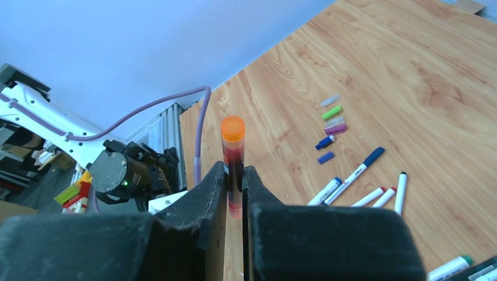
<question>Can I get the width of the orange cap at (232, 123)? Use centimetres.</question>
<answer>1.1 centimetres</answer>
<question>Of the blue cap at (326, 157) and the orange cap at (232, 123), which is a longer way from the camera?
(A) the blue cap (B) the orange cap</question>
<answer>A</answer>
